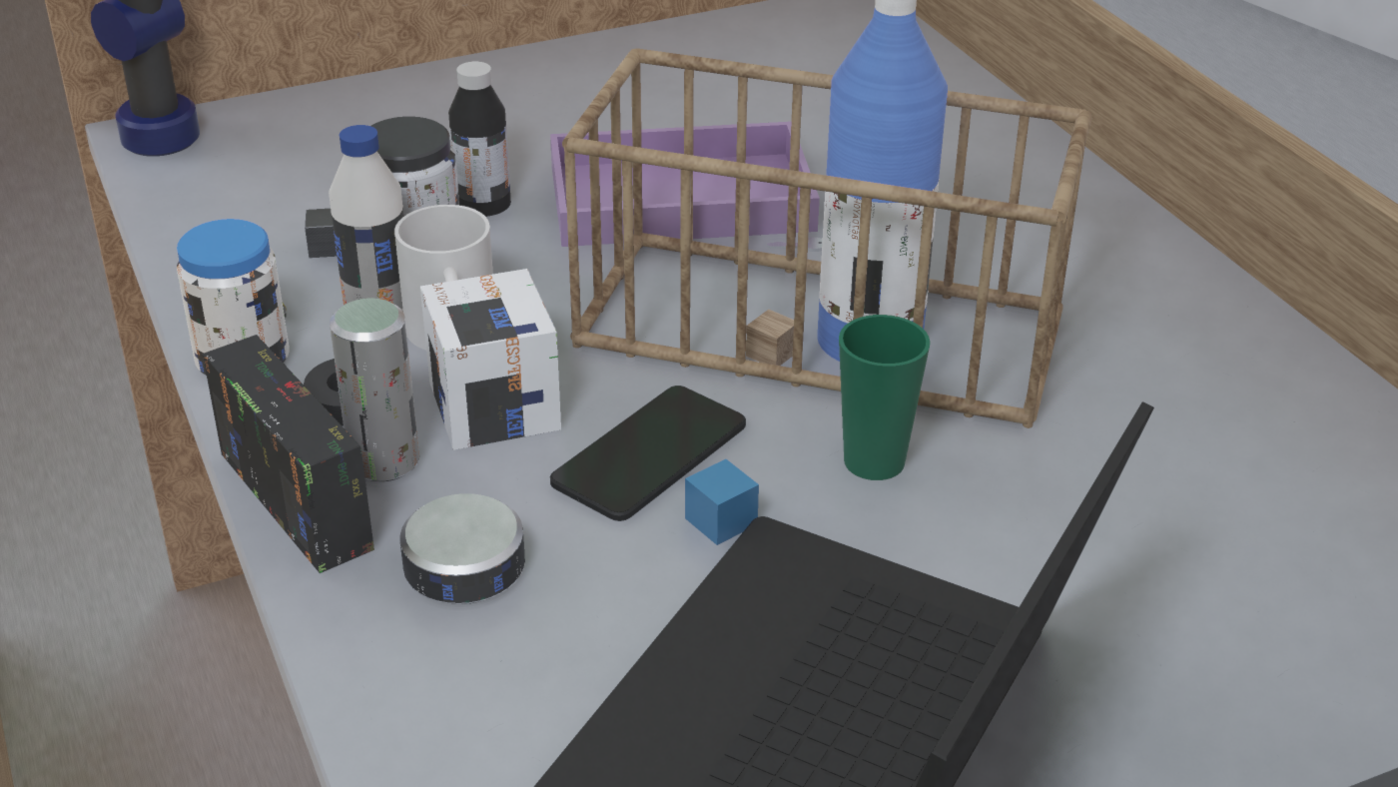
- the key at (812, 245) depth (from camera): 1.6 m
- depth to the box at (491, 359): 1.3 m
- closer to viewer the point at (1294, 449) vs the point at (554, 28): the point at (1294, 449)
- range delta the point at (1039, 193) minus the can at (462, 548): 0.5 m
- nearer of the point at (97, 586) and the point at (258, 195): the point at (258, 195)
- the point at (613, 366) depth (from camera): 1.5 m
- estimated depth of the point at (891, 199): 1.3 m
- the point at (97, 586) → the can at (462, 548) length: 1.1 m
